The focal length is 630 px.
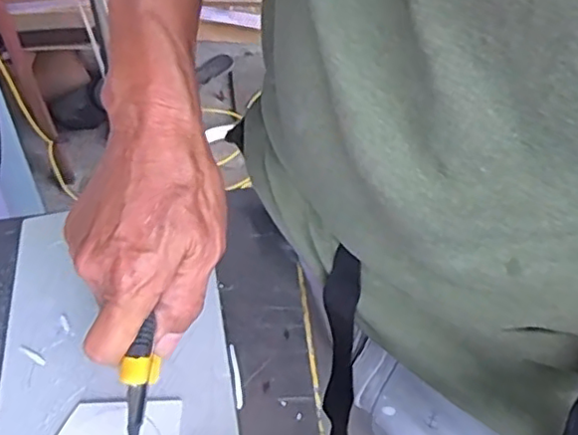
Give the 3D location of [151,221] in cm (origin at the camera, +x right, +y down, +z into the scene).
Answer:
(-6.7, 0.2, 30.9)

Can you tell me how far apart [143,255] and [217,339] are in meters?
0.103

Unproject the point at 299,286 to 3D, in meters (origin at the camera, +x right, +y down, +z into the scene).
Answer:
(0.007, 0.045, 0.419)

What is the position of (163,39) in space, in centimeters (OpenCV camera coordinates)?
(-6.4, -9.0, 32.0)

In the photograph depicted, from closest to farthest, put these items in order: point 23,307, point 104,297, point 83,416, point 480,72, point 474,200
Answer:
point 480,72, point 474,200, point 104,297, point 83,416, point 23,307

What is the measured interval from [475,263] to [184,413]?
7.46 inches

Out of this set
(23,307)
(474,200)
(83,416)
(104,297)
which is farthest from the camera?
(23,307)

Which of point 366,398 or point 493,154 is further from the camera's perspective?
point 366,398

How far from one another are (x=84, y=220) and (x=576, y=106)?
238 mm

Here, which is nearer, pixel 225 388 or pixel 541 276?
pixel 541 276

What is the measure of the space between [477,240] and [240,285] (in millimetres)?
201

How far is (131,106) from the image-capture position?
32.4cm

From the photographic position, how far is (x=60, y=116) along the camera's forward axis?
1.779 meters

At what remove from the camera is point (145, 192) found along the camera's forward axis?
0.312 meters

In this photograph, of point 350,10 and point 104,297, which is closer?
point 350,10

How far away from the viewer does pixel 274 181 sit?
0.405m

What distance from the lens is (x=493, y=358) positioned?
1.122 ft

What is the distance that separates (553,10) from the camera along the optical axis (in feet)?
0.557

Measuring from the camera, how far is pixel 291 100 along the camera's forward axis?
0.986 feet

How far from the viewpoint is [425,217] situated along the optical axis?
0.249 meters

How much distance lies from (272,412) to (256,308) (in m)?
0.073

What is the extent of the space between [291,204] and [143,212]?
0.356ft

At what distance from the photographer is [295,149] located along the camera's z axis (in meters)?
0.324
